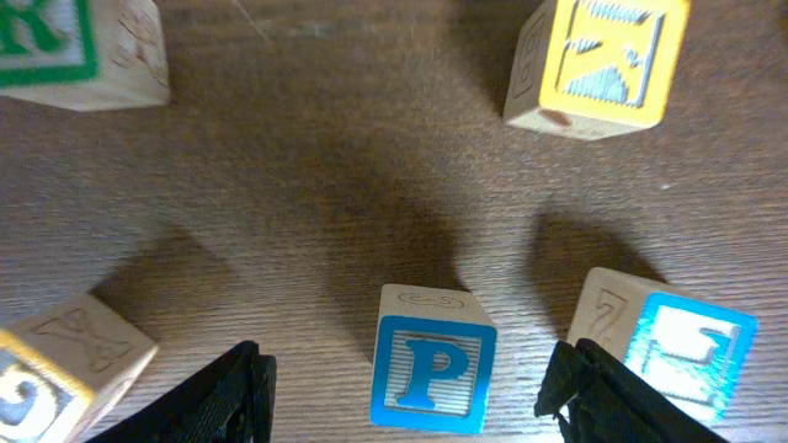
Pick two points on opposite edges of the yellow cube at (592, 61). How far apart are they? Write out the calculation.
Real size ≈ 4.2 cm
Opposite edges: (518, 47), (671, 77)
Apparent size = √((671 - 518)² + (77 - 47)²) = 156 px
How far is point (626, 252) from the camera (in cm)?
13.4
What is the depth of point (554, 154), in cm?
13.2
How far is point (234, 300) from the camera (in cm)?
13.5
